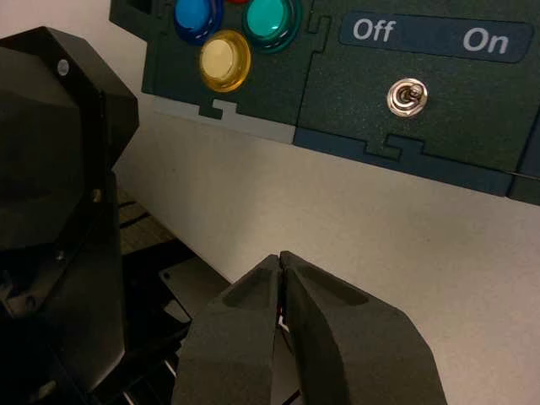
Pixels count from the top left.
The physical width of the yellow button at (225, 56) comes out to 28 mm.
